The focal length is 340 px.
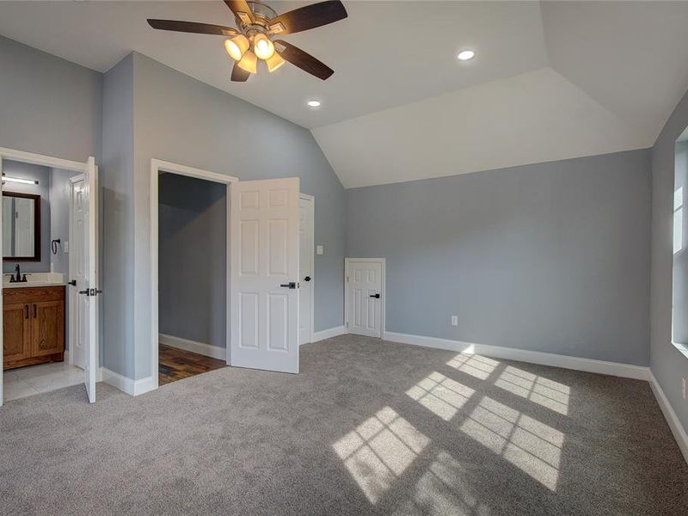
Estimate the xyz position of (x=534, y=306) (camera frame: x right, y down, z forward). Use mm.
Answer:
(2228, 568, 4018)

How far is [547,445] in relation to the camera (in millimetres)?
2222

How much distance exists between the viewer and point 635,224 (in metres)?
3.49

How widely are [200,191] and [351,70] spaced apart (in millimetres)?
2358

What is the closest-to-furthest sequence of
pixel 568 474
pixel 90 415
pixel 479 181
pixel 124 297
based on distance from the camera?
pixel 568 474 < pixel 90 415 < pixel 124 297 < pixel 479 181

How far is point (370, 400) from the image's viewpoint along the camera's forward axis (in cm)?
291

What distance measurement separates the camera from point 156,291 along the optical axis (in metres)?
3.18

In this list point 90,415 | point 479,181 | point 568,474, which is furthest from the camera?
point 479,181

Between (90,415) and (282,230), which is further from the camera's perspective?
(282,230)

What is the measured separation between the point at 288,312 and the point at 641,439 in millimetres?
2957

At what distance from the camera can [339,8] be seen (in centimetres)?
181

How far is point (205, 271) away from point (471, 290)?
11.1 feet

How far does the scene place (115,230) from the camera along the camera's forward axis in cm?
321

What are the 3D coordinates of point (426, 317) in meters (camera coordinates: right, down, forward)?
(1.15, 0.83, 4.77)

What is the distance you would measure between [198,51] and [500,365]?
4367 millimetres

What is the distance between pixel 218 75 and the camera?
3354 millimetres

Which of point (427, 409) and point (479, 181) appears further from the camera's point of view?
point (479, 181)

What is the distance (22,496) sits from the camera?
5.68 feet

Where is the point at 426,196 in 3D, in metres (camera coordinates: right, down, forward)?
(1.16, -0.86, 4.81)

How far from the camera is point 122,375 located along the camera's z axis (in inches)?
123

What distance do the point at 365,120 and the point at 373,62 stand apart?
4.24 feet

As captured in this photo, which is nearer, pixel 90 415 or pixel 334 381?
pixel 90 415

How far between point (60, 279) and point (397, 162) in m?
4.45
